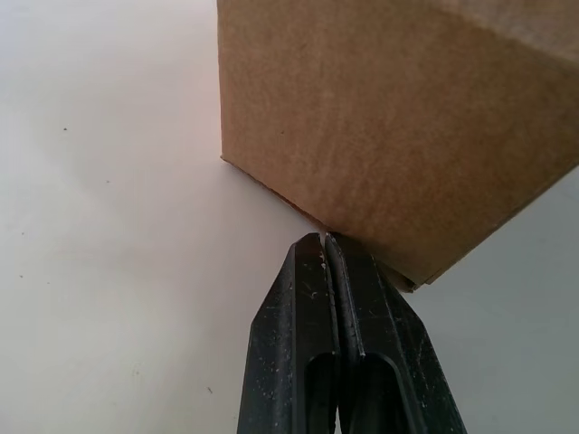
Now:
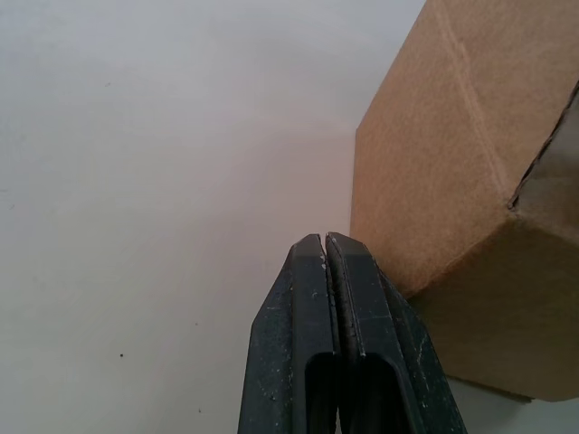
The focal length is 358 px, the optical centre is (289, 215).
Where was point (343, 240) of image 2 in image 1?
on the gripper
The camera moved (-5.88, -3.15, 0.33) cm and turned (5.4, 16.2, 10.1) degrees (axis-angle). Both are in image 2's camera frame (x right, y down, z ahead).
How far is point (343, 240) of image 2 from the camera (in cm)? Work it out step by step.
Match in image 1: it moves with the camera, so can't triangulate
Depth ≈ 8.1 cm
